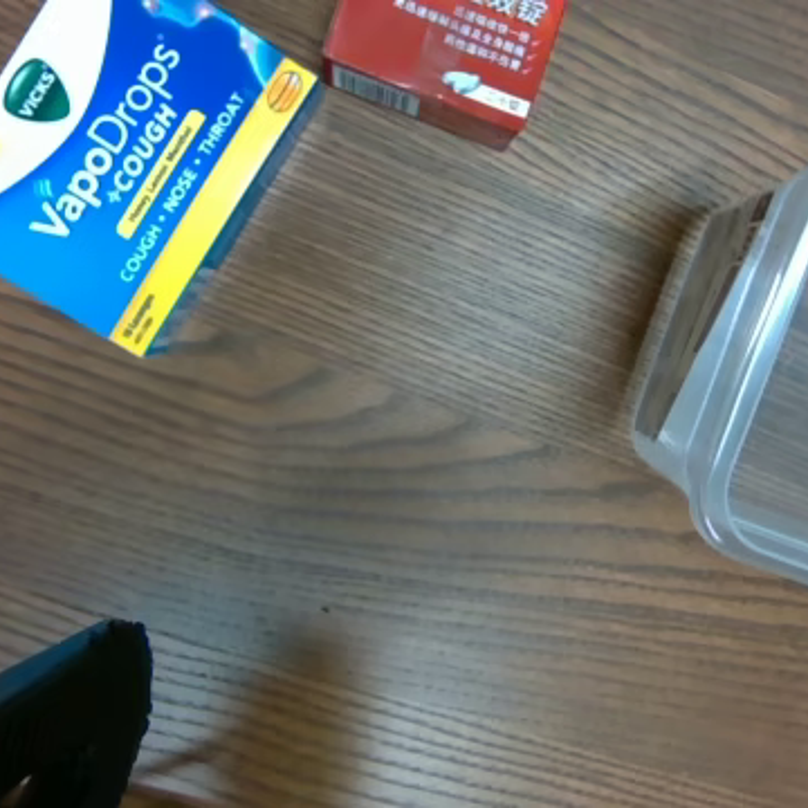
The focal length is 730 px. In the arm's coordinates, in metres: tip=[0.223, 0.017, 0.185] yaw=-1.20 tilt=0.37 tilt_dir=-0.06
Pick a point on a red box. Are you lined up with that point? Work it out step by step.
Red box: pixel (443, 59)
Going straight down, the gripper lands at: (411, 433)
Error right in the image ≈ 0.009 m
Error up in the image ≈ 0.132 m
Image right, in the arm's axes = (cos(yaw), sin(yaw)) = (cos(-1.20), sin(-1.20)) = (0.362, -0.932)
Image up, in the arm's axes = (-sin(yaw), cos(yaw)) = (0.932, 0.362)
Move = error right × image right + error up × image up = 0.009 × (0.362, -0.932) + 0.132 × (0.932, 0.362) = (0.126, 0.039) m
Target = tip + move = (0.223, 0.017) + (0.126, 0.039) = (0.349, 0.056) m
Distance to move = √(0.126² + 0.039²) = 0.132 m
Lined up (within 0.02 m)? 0.132 ≥ 0.02, so no
